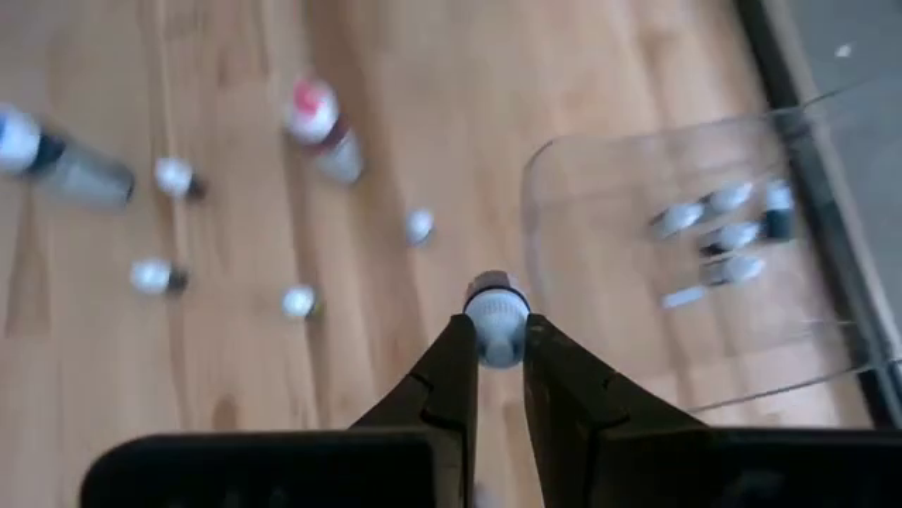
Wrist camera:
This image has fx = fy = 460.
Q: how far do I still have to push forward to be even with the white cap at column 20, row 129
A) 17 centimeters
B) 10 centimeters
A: A
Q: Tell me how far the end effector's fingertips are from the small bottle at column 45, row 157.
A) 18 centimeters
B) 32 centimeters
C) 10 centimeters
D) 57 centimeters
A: B
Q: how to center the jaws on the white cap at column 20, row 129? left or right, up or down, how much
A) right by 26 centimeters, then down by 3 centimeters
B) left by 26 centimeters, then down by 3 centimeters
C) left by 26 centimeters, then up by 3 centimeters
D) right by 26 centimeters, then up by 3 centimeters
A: C
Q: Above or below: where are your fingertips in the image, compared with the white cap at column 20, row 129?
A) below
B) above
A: A
